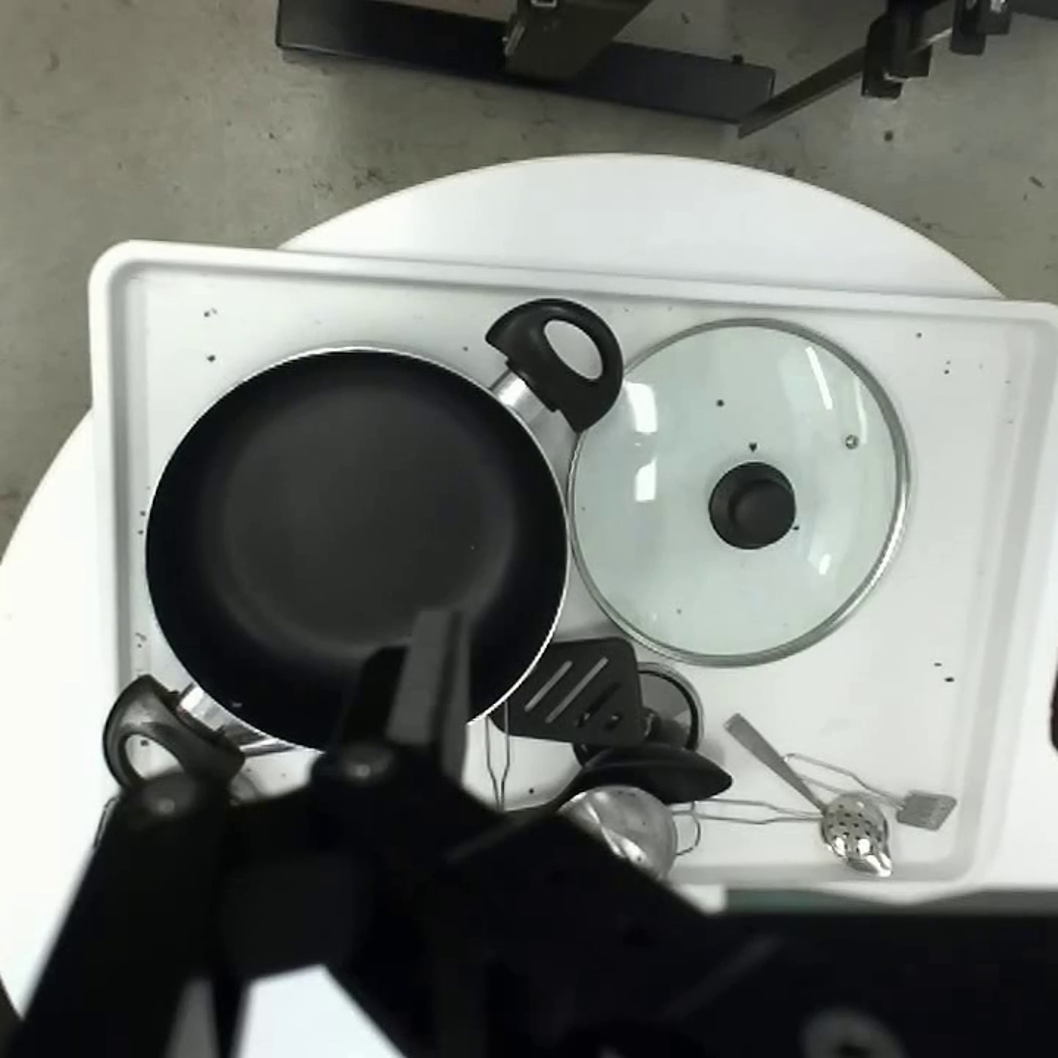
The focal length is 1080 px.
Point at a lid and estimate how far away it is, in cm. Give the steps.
Location: (738, 465)
Endpoints: (640, 638), (837, 348)
Span in the image = √((837 − 640)² + (638 − 348)²) = 351 px
True span ≈ 24.5 cm
Depth = focal length × true span / span in the image = 1080 × 24.5 / 351 = 75.4 cm
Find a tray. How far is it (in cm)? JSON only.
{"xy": [895, 700], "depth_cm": 81.6}
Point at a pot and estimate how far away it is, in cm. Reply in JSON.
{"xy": [359, 504], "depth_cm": 73.5}
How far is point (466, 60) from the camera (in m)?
1.380
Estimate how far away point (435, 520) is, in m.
0.744
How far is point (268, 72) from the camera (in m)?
1.399
